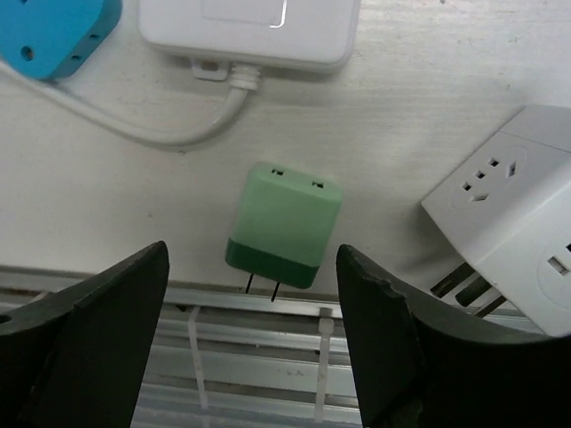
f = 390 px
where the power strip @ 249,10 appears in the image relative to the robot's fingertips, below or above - above
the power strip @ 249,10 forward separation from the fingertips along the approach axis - 5 centimeters
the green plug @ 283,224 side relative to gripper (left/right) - right
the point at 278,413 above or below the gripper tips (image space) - below
